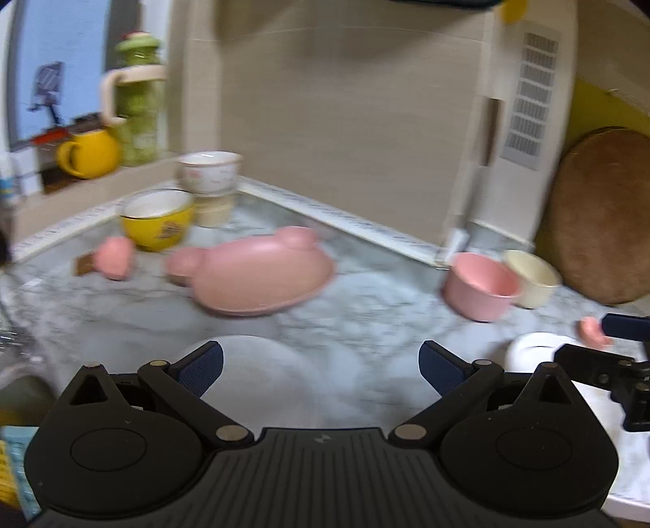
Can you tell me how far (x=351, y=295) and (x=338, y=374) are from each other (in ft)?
0.447

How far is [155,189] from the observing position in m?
0.489

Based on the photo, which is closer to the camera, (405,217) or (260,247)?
(405,217)

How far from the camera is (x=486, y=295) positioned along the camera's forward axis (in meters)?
0.350

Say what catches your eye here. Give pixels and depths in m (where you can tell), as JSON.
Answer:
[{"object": "small white plate", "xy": [260, 366], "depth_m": 0.290}, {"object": "pink bowl", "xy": [479, 287]}, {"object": "cream bowl", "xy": [532, 277]}, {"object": "pink bear-shaped plate", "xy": [260, 277], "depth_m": 0.416}]

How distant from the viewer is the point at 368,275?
45.5cm

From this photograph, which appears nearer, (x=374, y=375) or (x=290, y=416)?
(x=290, y=416)

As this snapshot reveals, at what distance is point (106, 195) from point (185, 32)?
0.338 meters

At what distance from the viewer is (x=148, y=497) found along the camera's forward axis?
36mm

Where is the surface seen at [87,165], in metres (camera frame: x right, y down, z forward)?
(-0.391, -0.176, 0.375)

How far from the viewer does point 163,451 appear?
49 millimetres

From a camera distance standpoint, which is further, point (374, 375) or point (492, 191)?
point (492, 191)

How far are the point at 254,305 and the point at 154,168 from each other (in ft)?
1.132

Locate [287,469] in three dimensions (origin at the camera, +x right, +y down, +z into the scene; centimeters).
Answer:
(-0.6, 3.8, 4.8)

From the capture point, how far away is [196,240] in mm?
492

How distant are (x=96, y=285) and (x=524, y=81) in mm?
802

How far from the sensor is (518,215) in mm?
510

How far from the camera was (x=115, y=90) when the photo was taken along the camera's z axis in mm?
375
